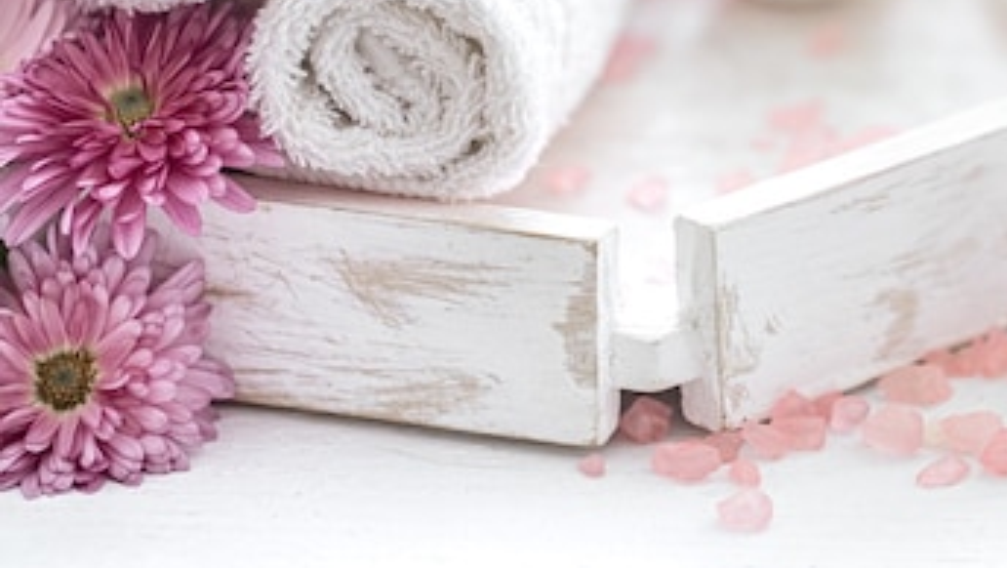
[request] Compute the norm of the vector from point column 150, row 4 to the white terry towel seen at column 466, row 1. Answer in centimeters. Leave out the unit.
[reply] 7.0
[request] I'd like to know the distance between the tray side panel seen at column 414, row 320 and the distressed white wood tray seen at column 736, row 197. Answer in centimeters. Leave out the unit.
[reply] 7.9
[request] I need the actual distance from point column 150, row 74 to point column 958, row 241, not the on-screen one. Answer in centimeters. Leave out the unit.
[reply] 19.6
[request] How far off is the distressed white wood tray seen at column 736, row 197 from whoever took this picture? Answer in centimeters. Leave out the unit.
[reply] 83.5
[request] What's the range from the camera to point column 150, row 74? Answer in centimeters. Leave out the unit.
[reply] 81.5
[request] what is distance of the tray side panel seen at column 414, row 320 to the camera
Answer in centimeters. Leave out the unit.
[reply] 82.8
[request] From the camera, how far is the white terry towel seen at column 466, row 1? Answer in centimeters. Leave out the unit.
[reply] 81.7
